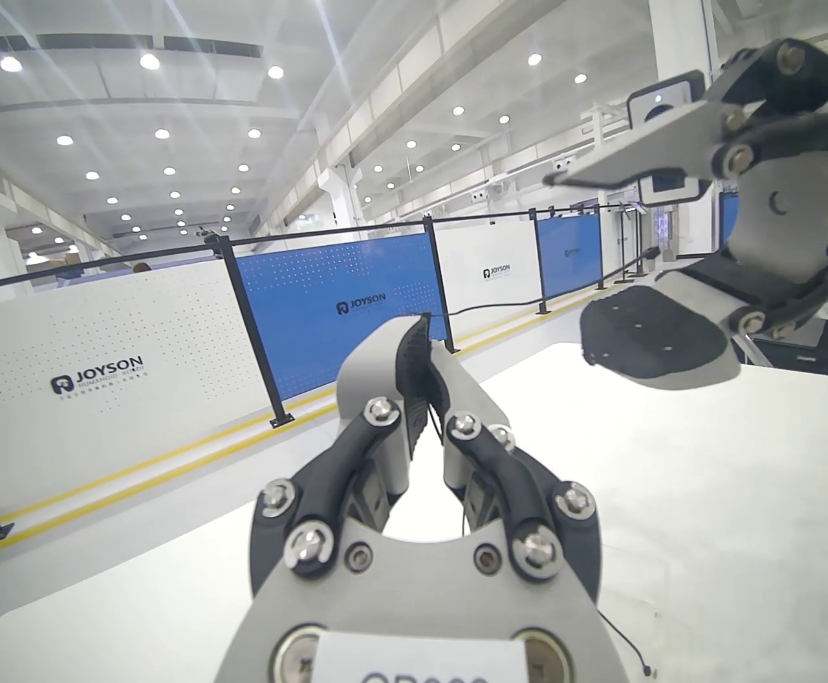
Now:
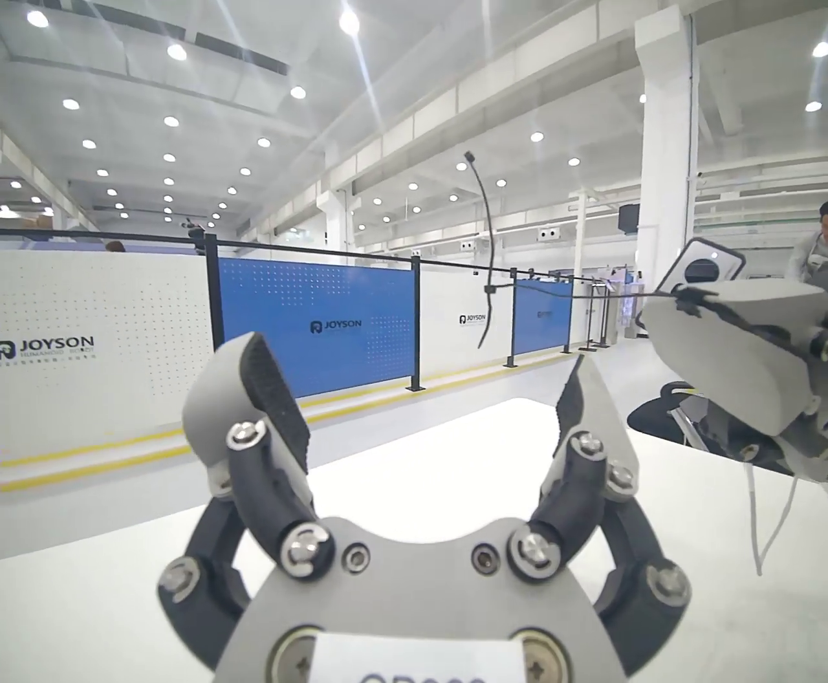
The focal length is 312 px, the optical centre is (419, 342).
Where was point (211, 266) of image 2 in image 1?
[231, 268]
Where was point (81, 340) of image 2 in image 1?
[130, 361]
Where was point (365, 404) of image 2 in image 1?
hidden
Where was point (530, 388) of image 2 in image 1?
[568, 332]
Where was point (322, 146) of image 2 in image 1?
[311, 123]
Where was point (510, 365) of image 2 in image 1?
[543, 311]
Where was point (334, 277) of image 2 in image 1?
[350, 255]
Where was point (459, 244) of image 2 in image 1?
[470, 196]
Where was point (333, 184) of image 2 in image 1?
[330, 161]
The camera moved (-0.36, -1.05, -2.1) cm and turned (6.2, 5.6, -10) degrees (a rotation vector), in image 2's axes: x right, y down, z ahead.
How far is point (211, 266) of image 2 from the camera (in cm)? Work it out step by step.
Same point in image 1: (231, 268)
Lens distortion: small
Without the rotation = (231, 268) rotated by (-6.2, -5.6, 10) degrees = (206, 264)
Parallax in x = 206 - 211 = -5 px, too small to triangulate
Depth ≈ 165.3 cm
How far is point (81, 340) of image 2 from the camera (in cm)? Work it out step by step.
Same point in image 1: (130, 361)
Lens distortion: too large to triangulate
Depth ≈ 140.5 cm
